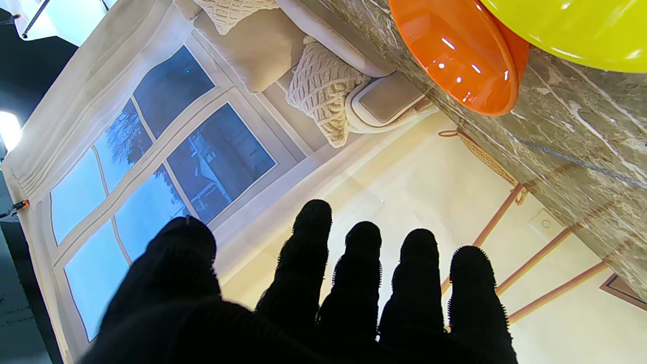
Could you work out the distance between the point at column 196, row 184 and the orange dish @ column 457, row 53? Looks like 0.56 meters.
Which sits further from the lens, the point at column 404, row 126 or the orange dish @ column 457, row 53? The farther one is the point at column 404, row 126.
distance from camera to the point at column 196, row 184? It's roughly 0.61 meters from the lens.
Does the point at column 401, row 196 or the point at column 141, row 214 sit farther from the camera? Probably the point at column 141, row 214.
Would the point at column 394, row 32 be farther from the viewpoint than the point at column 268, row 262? no
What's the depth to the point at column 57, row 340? Close to 0.65 meters.
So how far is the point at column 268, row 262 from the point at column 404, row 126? That's roughly 0.37 meters.
